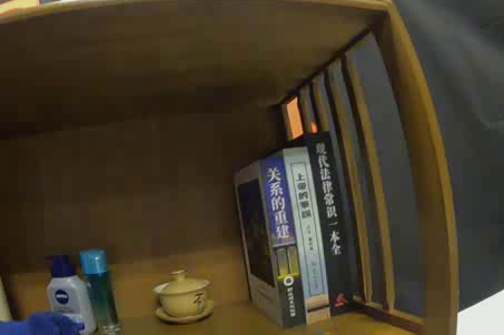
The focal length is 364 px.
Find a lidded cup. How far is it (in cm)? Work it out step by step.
Position in the image: (183, 296)
Edge pixels: (153, 298), (208, 296)
Span in the image = sqrt((208 - 153)**2 + (298 - 296)**2) = 55 px
True span ~ 8.0 cm
Distance from the camera = focal length * true span / span in the image = 364 * 8.0 / 55 = 52.9 cm
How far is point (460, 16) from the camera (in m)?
0.956
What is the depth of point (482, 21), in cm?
88.5
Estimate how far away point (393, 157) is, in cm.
100.5
